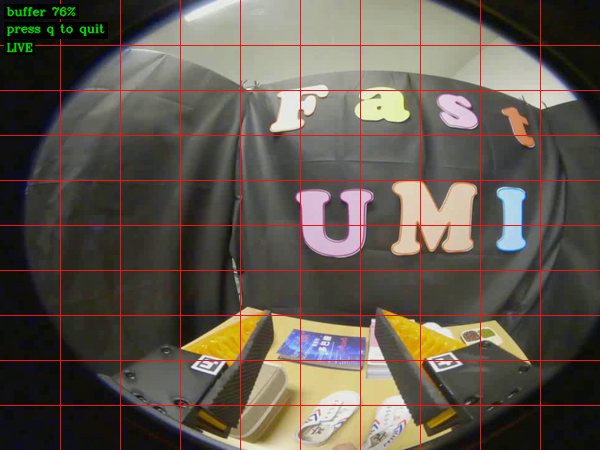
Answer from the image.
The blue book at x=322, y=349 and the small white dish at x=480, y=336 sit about 587 mm from each other.
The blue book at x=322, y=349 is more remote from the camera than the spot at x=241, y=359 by 442 mm.
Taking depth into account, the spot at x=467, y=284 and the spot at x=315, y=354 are 681 mm apart.
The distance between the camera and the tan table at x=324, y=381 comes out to 397 mm.
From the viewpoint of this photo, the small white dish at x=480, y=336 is 402 mm away.
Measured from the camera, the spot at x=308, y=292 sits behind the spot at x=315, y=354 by 410 mm.
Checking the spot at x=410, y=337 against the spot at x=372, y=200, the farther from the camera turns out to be the spot at x=372, y=200.
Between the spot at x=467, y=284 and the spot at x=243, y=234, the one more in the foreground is the spot at x=467, y=284.
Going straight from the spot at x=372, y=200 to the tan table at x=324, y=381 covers 756 mm.
